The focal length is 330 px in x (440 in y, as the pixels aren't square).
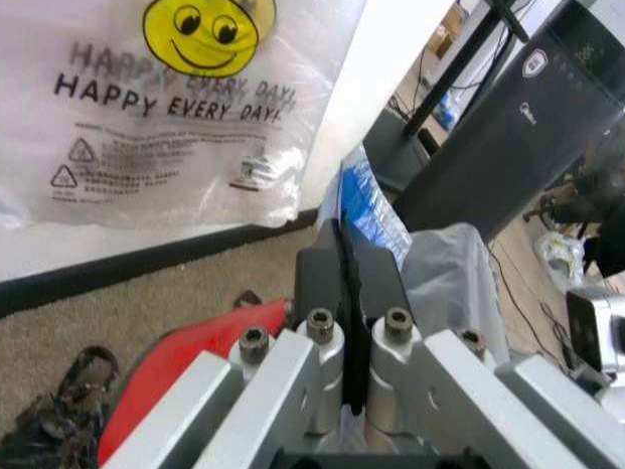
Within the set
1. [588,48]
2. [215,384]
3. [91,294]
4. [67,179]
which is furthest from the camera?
[588,48]

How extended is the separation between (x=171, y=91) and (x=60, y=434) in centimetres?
32.9

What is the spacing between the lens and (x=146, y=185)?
324 mm

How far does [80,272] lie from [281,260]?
1.309ft

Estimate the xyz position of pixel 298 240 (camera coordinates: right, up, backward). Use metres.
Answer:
(-0.034, -0.011, -0.819)

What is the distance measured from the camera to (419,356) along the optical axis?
7.9 centimetres

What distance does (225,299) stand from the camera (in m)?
0.614

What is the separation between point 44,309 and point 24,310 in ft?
0.067

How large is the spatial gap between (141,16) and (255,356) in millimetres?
246

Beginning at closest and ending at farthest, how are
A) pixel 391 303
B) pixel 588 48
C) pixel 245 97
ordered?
pixel 391 303 → pixel 245 97 → pixel 588 48

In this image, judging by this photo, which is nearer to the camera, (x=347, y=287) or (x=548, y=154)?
(x=347, y=287)

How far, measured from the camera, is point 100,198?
0.301m

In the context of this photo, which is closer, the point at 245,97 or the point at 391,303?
the point at 391,303

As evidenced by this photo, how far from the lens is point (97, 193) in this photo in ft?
0.974

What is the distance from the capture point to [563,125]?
2.184 ft

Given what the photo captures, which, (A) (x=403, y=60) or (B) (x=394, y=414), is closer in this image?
(B) (x=394, y=414)

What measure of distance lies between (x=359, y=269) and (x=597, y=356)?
23.5 centimetres

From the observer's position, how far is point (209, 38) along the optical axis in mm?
284

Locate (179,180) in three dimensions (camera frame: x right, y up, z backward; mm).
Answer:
(-142, 43, -350)

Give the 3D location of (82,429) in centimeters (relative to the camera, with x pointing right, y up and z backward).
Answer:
(-27.7, -17.6, -38.5)

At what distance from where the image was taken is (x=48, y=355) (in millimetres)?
412

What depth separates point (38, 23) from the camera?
21.5 centimetres

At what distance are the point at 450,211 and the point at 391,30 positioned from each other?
0.394 m
